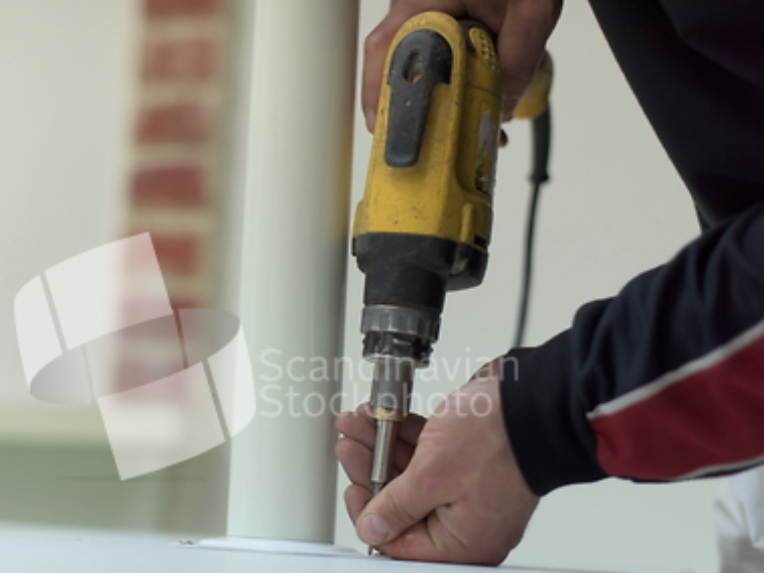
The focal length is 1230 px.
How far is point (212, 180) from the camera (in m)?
1.70
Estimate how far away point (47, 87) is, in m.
1.82
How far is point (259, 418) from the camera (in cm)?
81.7
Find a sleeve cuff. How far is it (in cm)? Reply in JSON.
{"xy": [547, 418], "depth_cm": 68.7}
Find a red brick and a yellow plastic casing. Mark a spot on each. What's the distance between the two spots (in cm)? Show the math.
Red brick: pixel (174, 124), depth ≈ 172.2 cm
Yellow plastic casing: pixel (444, 146), depth ≈ 76.6 cm
Difference across the image ≈ 30.5 cm
Depth difference = 172.2 - 76.6 = 95.6 cm
Straight-line distance = sqrt(difference across the image^2 + depth difference^2) = sqrt(30.5^2 + 95.6^2) = 100.3 cm
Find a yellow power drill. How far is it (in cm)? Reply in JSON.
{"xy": [426, 198], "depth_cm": 76.4}
